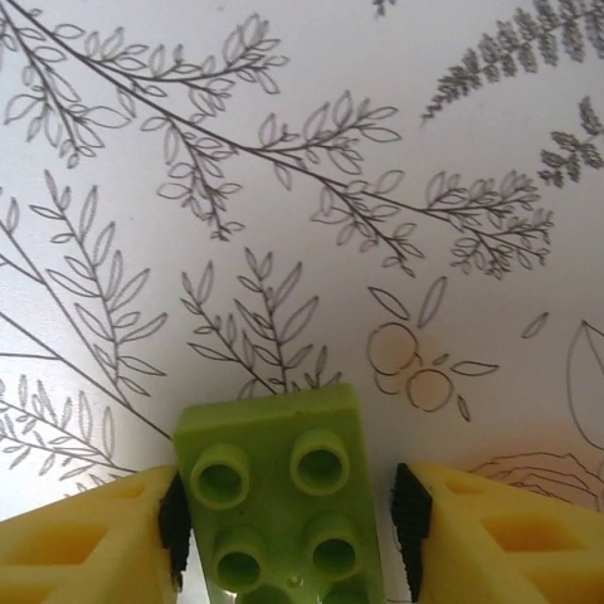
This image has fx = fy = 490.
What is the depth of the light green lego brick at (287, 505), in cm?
8.3
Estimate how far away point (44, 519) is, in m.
0.070
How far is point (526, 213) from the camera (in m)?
0.083
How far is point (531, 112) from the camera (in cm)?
8.0
